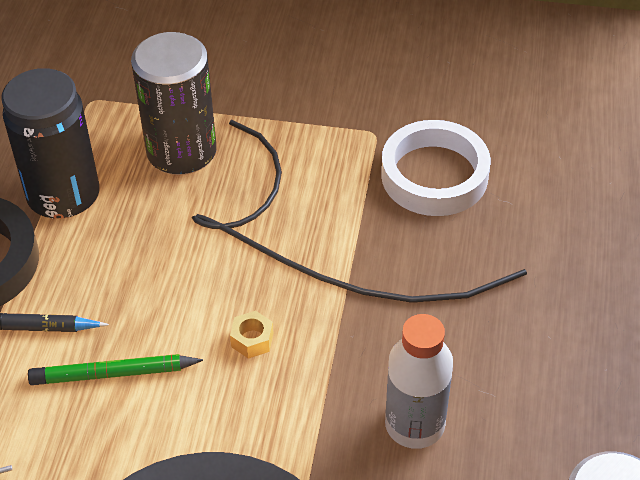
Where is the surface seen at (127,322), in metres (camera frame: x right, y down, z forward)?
(-0.162, 0.069, 1.053)

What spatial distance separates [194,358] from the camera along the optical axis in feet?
3.339

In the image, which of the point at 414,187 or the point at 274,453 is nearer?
the point at 274,453

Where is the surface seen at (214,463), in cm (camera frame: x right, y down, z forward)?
(-8.0, 16.9, 94.7)

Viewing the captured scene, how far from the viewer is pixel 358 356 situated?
1.032 meters

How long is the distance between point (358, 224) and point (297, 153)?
10.4cm

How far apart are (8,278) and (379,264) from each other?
1.038ft

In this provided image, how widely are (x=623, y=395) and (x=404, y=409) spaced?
0.631ft

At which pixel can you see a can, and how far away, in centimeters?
[175,102], 108.6 centimeters

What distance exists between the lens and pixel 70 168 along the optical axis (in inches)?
42.52

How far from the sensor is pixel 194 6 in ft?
4.330

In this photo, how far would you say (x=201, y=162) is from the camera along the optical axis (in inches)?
45.44

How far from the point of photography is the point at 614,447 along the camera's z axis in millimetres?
975

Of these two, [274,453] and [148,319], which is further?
[148,319]

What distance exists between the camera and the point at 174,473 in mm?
943

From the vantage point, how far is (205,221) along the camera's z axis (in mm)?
1118

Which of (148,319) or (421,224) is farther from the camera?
(421,224)
